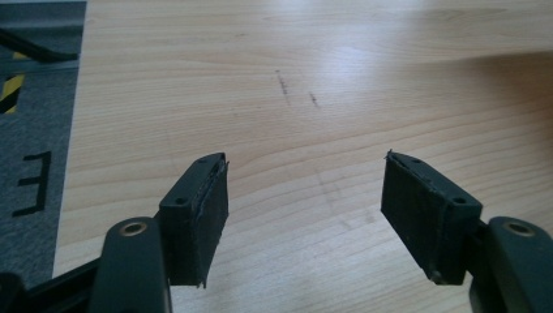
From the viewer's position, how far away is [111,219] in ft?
0.601

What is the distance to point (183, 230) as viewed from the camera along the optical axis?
0.071 metres
